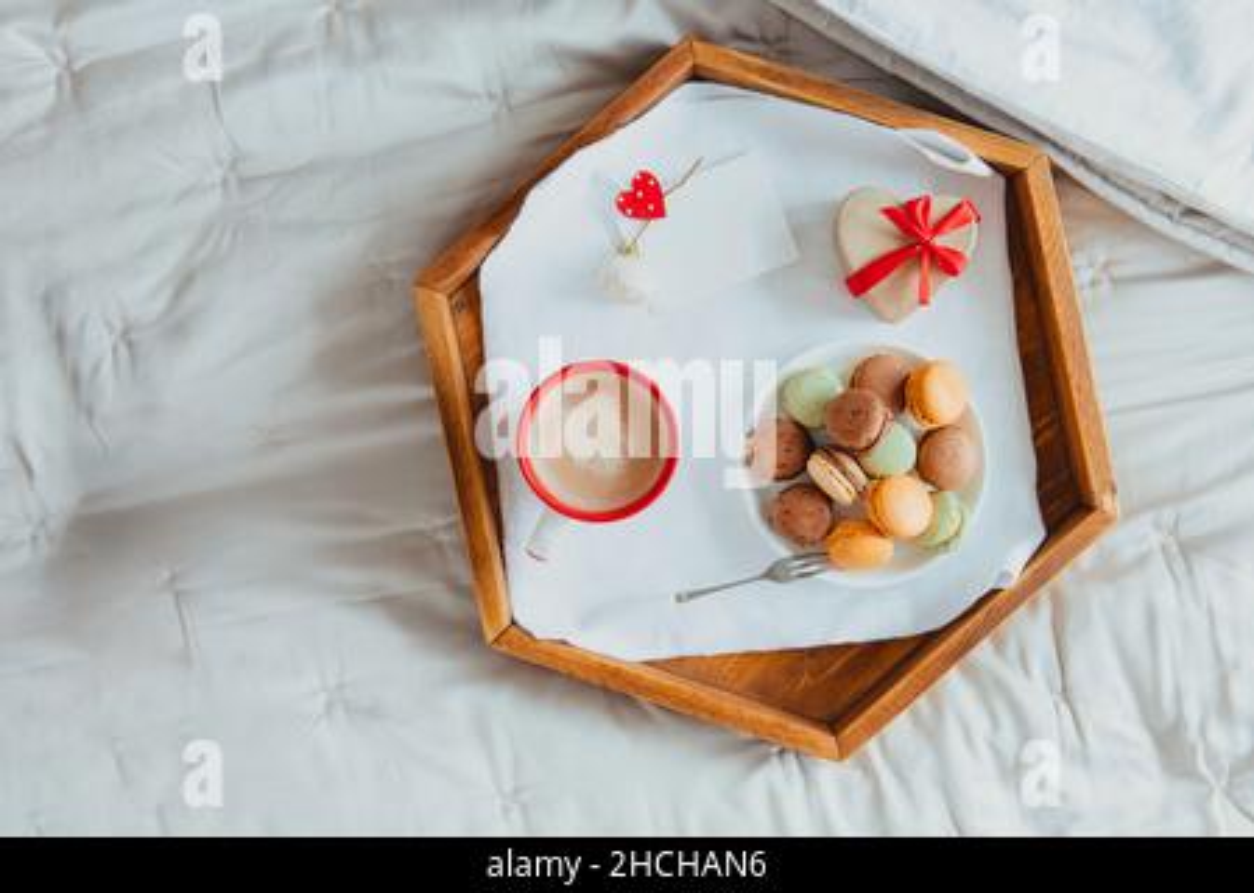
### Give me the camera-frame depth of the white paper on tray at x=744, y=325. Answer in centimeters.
140.8

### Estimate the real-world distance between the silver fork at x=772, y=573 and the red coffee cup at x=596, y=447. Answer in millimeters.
137

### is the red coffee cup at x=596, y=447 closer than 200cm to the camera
yes

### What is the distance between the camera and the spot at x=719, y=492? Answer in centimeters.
140.0

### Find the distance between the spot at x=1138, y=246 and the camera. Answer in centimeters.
146.3

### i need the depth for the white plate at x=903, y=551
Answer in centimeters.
138.7

